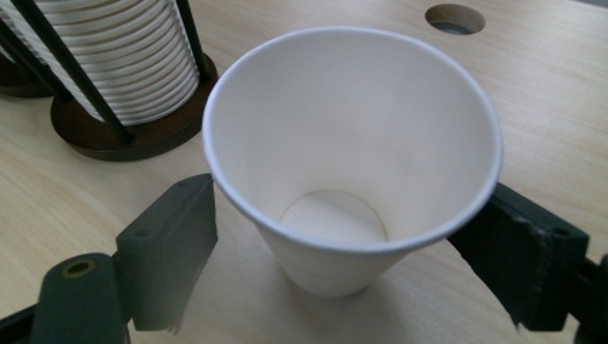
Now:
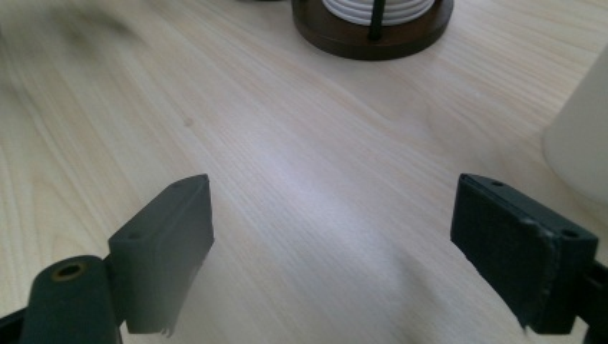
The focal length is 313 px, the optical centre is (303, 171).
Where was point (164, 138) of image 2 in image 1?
out of view
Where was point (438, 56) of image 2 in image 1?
[201, 146]
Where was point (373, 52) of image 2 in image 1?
[130, 154]
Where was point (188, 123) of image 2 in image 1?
out of view
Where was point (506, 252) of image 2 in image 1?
on the gripper
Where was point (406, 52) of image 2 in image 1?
[167, 147]
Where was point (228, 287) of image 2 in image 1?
out of view
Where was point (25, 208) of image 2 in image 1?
out of view
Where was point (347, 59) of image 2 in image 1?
[109, 162]
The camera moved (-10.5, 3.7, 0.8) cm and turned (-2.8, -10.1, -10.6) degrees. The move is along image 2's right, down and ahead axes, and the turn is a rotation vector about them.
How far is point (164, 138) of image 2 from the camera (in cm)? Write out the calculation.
Same point in image 1: out of view, so can't triangulate
Estimated depth ~ 17.1 cm
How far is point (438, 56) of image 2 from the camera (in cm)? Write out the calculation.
Same point in image 1: (201, 146)
Lens distortion: small
Corrected for the turn = (201, 146) rotated by (2.8, 10.1, 10.6) degrees = (266, 119)
Disparity in x = 266 - 438 = -172 px
Pixels from centre = 266 - 303 = -37 px
Depth = (focal length * move right - pixels from centre * move ahead) / disparity = (313 * (-10.5) - (-37) * 0.8) / (-172) = (-3286.5 - (-29.6)) / (-172) = -3256.9 / (-172) = 18.9 cm
